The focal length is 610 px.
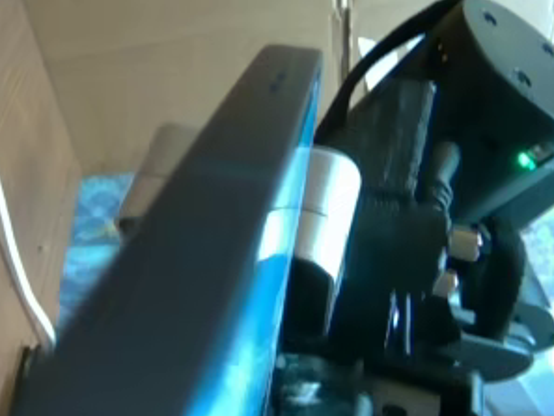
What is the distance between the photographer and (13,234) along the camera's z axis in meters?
0.626

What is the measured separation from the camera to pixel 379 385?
0.164 meters

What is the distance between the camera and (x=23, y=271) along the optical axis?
63.8cm

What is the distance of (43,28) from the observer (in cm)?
80.5

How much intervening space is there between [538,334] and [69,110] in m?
0.775

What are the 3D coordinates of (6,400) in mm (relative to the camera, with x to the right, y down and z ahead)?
(-260, 186, 554)

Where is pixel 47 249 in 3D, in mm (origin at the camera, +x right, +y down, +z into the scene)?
(-289, 52, 731)

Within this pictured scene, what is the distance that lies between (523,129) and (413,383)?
79mm

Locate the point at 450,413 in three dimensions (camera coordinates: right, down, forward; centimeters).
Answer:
(4.3, 5.2, 16.2)

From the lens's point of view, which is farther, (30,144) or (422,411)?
(30,144)

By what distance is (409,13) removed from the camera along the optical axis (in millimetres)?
876

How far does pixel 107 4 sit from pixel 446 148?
719 mm

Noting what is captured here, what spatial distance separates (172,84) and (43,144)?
21.6cm

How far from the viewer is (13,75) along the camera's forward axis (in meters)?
0.698

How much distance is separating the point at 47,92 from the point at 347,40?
43.7 cm

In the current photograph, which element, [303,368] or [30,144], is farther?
[30,144]

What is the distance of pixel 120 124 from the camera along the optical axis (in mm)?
919

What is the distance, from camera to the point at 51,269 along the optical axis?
0.734 m

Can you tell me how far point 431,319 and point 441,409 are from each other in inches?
2.82

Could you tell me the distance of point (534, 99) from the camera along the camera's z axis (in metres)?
0.181
